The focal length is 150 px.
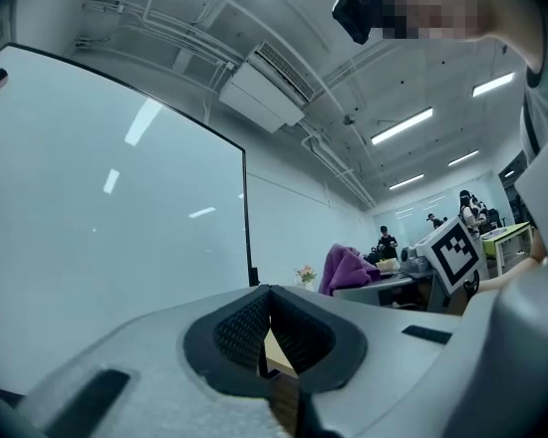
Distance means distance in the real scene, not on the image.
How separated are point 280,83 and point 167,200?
177.0 cm

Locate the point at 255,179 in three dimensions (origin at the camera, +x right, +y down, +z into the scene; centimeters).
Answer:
(-21.5, -46.3, 172.1)

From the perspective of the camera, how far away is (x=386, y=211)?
453.1 cm

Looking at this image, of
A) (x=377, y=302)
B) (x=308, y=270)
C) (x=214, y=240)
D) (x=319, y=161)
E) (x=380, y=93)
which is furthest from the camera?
(x=319, y=161)

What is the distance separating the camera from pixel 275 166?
6.801ft

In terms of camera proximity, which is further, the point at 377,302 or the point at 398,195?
the point at 398,195

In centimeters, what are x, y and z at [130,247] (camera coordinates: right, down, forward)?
(-34.3, 7.3, 27.4)

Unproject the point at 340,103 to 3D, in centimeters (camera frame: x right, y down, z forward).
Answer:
(121.9, -207.4, 217.8)

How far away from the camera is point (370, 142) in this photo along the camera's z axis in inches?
125.96

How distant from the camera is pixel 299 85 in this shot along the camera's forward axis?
1330mm

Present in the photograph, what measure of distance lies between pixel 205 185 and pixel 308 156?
292.6 centimetres

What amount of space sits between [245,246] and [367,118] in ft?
11.76

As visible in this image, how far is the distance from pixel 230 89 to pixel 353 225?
3776 mm

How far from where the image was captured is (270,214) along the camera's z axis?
1.72 m

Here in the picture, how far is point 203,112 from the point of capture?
4.533ft

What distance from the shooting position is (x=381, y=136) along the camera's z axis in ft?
6.59

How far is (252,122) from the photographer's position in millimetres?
2034

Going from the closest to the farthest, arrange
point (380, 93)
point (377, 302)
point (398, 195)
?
1. point (377, 302)
2. point (380, 93)
3. point (398, 195)

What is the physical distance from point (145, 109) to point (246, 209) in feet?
1.76

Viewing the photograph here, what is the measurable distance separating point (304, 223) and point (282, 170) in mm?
840

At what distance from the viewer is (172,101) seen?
1112 mm

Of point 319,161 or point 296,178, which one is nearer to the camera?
point 296,178

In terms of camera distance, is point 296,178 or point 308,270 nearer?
point 308,270
